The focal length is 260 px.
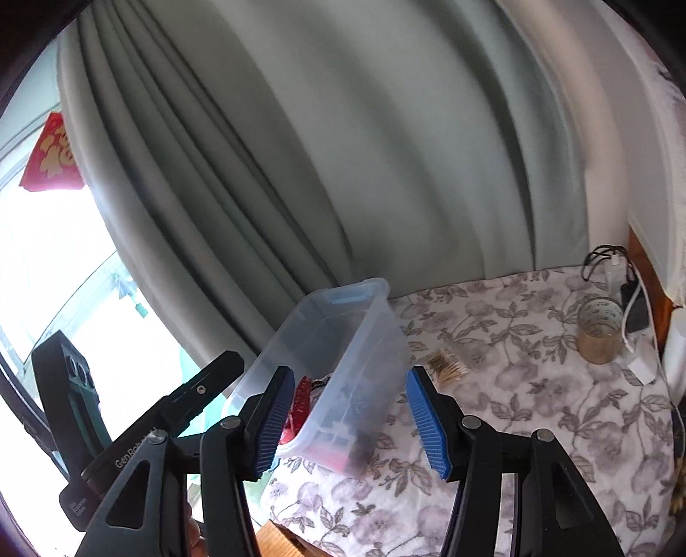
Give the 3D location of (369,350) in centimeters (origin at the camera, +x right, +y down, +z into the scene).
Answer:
(3.0, 6.8, 35.9)

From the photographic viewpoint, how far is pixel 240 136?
0.449 meters

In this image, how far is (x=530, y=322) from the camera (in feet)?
1.213

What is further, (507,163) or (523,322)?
(523,322)

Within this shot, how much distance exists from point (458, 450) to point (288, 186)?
55.7 centimetres

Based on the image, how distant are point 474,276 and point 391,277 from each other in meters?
0.191

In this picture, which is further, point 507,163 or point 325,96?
point 325,96

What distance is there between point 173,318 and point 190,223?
0.163m

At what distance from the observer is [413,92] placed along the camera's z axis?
28.7 centimetres

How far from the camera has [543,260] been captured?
1.317 ft

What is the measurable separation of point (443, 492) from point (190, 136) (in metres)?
0.768

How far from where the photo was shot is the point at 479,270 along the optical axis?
0.490 metres

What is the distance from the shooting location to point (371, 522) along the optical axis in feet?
0.850

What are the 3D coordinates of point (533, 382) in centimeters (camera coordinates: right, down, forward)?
(26.3, 11.6, 29.3)

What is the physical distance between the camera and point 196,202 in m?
0.414

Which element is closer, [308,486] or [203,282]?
[308,486]

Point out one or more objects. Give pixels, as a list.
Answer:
- jar (599, 330)
- container (343, 343)

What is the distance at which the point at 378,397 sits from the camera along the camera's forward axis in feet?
1.241
